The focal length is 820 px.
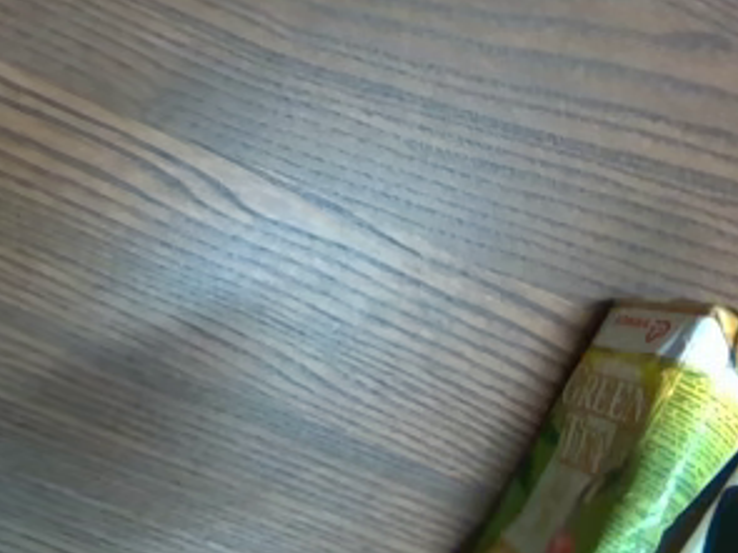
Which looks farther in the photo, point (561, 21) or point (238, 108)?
point (561, 21)

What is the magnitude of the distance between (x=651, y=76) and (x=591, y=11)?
0.110 ft

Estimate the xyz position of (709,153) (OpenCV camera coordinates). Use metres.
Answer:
(0.127, -0.047, 0.324)

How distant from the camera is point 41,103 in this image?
25.0 cm

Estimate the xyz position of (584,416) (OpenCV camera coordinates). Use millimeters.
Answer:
(71, 47, 286)

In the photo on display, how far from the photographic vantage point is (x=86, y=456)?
0.842 ft

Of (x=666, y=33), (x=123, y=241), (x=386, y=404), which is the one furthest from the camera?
(x=666, y=33)

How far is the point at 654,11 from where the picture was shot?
0.316 metres

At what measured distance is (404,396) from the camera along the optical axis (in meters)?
0.289

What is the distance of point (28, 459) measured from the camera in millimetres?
251

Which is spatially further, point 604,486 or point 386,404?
point 386,404

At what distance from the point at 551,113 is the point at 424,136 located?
50 mm

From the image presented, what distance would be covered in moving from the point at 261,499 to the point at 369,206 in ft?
0.348

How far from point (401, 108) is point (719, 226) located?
13.3 cm

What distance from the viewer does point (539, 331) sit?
30.4 cm

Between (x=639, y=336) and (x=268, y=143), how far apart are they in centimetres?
13.9

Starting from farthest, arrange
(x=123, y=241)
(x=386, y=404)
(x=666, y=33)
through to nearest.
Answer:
(x=666, y=33) → (x=386, y=404) → (x=123, y=241)

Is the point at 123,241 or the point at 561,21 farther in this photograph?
the point at 561,21

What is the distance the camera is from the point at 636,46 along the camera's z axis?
0.314 metres

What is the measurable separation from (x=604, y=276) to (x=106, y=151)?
7.24 inches

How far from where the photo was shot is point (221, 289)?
0.269 m

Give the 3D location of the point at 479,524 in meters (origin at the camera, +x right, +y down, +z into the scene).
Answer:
(0.038, 0.087, 0.298)

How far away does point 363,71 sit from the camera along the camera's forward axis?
0.282 metres
